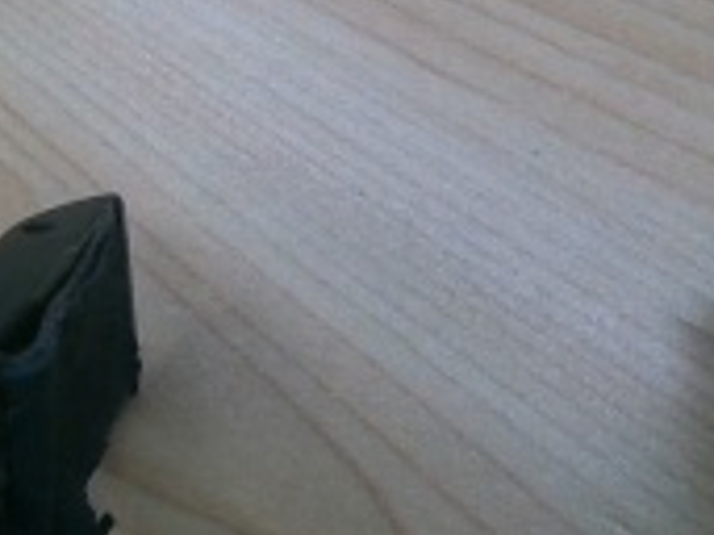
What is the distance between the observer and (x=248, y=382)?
10.9 centimetres

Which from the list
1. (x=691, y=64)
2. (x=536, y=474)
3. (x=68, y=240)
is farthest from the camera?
(x=691, y=64)

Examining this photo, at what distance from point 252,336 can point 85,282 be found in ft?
0.12

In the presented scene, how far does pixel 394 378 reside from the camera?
109 mm

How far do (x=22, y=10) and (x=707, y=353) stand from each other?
105 mm

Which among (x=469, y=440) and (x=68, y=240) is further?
(x=469, y=440)

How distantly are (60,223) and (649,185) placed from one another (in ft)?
0.24

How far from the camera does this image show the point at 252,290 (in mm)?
114

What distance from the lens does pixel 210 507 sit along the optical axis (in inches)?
4.07

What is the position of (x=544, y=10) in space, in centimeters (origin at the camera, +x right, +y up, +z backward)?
(2.7, 3.7, -12.9)

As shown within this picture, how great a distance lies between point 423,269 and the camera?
11.4 cm

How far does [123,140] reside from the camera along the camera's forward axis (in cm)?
12.2

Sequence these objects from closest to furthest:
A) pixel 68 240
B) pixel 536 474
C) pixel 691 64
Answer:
pixel 68 240 → pixel 536 474 → pixel 691 64

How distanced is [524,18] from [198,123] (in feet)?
0.16

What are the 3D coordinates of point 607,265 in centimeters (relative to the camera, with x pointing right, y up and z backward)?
(3.2, 0.0, -11.4)

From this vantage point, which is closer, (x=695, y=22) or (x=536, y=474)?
(x=536, y=474)

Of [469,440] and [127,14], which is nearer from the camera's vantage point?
[469,440]

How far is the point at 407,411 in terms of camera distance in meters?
0.11

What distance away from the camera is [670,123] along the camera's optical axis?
121 mm

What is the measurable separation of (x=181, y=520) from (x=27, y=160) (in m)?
0.05

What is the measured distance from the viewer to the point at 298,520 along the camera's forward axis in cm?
10.3

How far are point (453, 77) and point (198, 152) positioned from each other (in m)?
0.04

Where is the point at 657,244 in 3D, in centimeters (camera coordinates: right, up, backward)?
(3.8, 0.3, -11.5)
